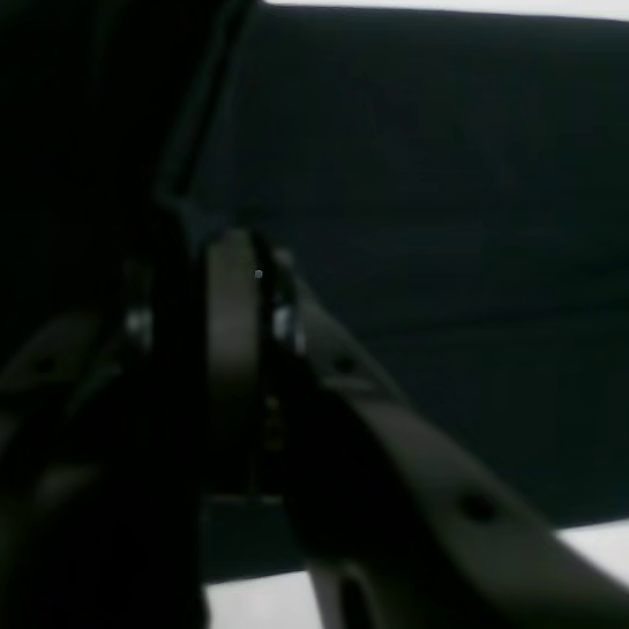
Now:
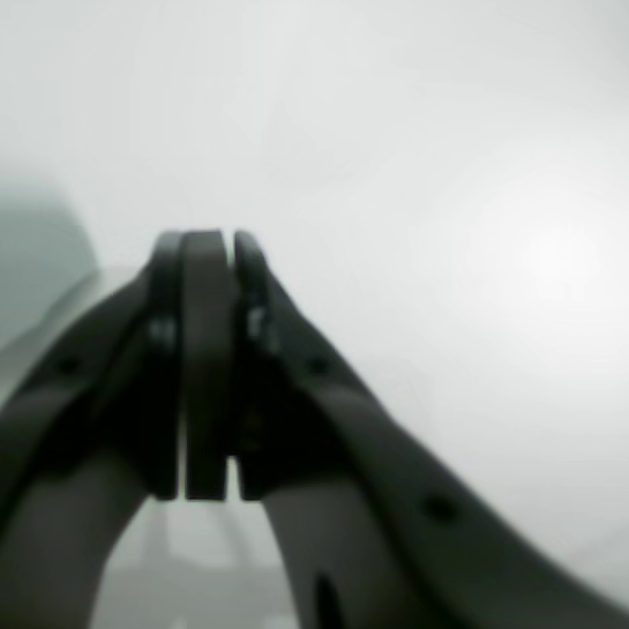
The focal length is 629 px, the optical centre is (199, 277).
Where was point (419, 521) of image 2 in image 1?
on the gripper
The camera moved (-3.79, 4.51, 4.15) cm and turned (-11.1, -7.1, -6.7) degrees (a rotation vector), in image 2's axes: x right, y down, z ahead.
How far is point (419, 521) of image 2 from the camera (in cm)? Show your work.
In image 1: it moves with the camera, so can't triangulate
Estimated depth ≈ 6.1 cm
